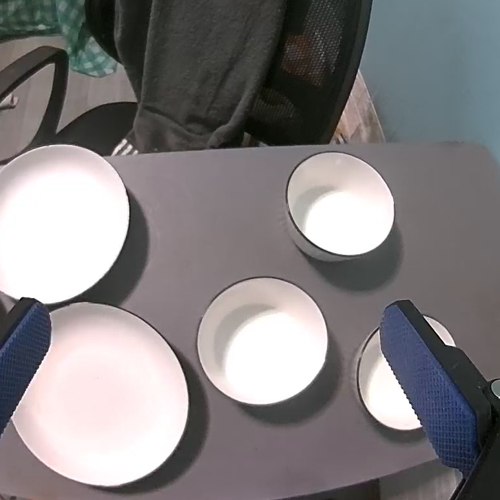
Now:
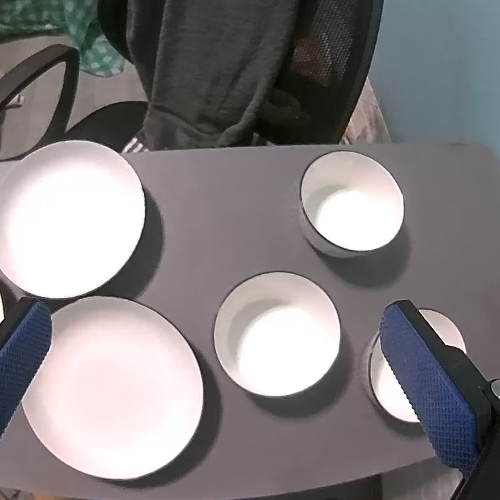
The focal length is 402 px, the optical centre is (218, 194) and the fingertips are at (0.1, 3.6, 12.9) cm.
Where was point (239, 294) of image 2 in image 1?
[224, 300]
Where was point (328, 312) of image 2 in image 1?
[315, 318]
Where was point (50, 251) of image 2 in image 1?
[36, 257]
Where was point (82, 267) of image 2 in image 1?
[68, 272]
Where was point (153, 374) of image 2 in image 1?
[139, 381]
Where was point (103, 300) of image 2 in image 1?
[88, 306]
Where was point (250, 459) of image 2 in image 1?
[238, 466]
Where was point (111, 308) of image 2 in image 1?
[96, 314]
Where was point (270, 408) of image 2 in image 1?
[257, 415]
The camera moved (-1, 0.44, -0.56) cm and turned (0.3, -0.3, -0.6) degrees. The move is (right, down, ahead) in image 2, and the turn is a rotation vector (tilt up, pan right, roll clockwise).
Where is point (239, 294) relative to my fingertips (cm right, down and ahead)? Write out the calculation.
Same point in image 1: (224, 300)
Lens distortion: small
Corrected for the turn = (224, 300) rotated by (-0.3, 0.3, 0.6) degrees = (225, 302)
Disparity in x = 225 − 239 = -14 px
Pixels from centre = 225 − 218 = 7 px
Depth = (focal length × move right − pixels from centre × move ahead) / disparity = (402 × (-1) − 7 × (-0.56)) / (-14) = (-402 − (-3.92)) / (-14) = -398.08 / (-14) = 28.4 cm
Right of the camera = (x − centre x) × depth / focal length = (239 − 218) × 28.4 / 402 = 1.5 cm
Down from the camera = (y − centre y) × depth / focal length = (294 − 194) × 28.4 / 402 = 7.1 cm
From the fingertips = (right, down, depth) − fingertips = (1.5, 7.1, 28.4) − (0.1, 3.6, 12.9) = (1.4, 3.5, 15.5) cm
If I closed now, would that point be between the fingertips? no
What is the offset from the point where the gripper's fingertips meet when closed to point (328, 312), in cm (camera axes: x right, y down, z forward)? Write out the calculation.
Same point in image 1: (315, 318)
Lens distortion: small
Corrected for the turn = (315, 318) rotated by (-0.3, 0.3, 0.6) degrees = (316, 321)
Disparity in x = 316 − 328 = -12 px
Pixels from centre = 316 − 218 = 98 px
Depth = (focal length × move right − pixels from centre × move ahead) / disparity = (402 × (-1) − 98 × (-0.56)) / (-12) = (-402 − (-54.88)) / (-12) = -347.12 / (-12) = 28.9 cm
Right of the camera ≈ 8.4 cm
Down from the camera ≈ 9.0 cm
From the fingertips = (right, down, depth) − fingertips = (8.4, 9.0, 28.9) − (0.1, 3.6, 12.9) = (8.3, 5.4, 16.0) cm
If I closed now, would that point be between the fingertips? no
